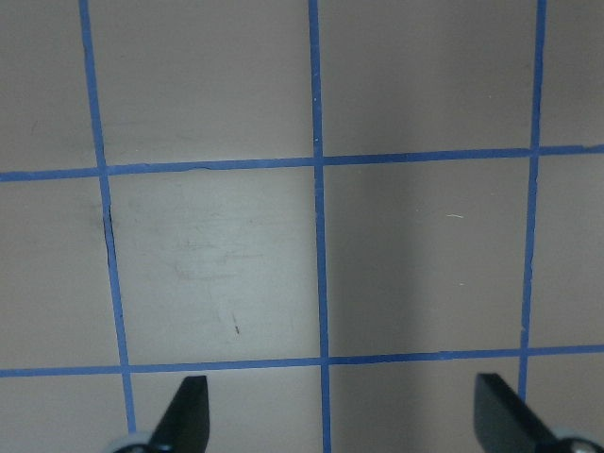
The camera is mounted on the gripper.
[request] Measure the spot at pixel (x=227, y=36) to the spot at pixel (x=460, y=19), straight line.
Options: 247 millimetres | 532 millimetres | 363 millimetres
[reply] 247 millimetres
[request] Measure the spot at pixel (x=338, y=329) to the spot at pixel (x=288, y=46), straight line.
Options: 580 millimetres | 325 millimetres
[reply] 325 millimetres
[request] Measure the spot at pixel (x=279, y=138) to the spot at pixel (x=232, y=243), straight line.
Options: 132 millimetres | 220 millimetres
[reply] 132 millimetres
